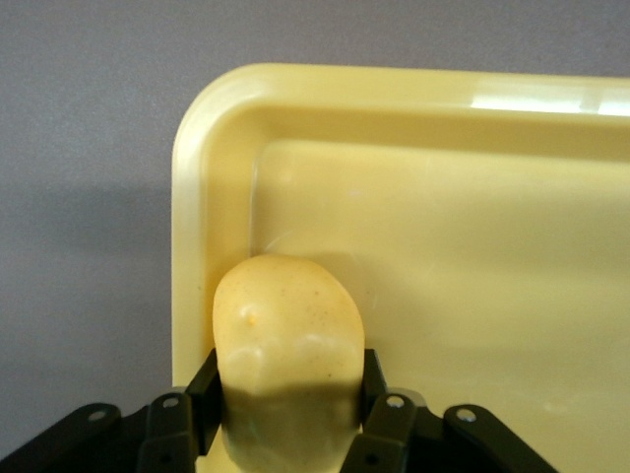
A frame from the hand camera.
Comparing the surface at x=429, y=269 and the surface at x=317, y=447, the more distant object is the surface at x=429, y=269.
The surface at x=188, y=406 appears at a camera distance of 5 in.
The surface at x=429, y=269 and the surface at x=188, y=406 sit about 5 in from each other.
